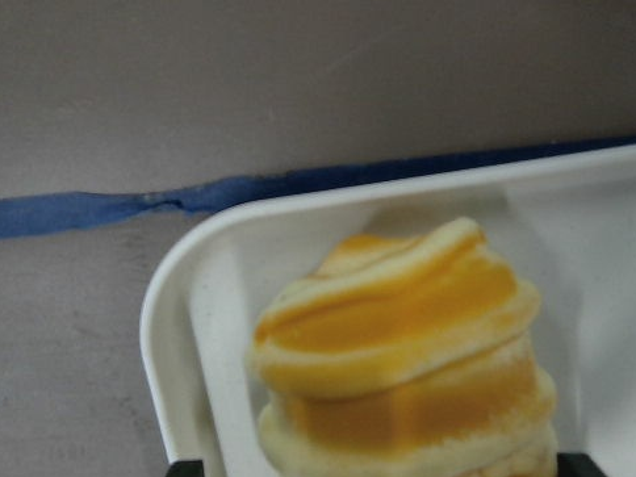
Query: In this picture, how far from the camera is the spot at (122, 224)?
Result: The camera is 15.5 cm from the spot at (122, 224).
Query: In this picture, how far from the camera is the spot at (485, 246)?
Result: The camera is 12.9 cm from the spot at (485, 246).
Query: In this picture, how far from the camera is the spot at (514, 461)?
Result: The camera is 12.5 cm from the spot at (514, 461).
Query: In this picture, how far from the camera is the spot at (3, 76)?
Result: The camera is 14.7 cm from the spot at (3, 76).
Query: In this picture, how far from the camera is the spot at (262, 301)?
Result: The camera is 15.6 cm from the spot at (262, 301).
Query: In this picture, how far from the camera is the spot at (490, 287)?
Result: The camera is 12.4 cm from the spot at (490, 287).
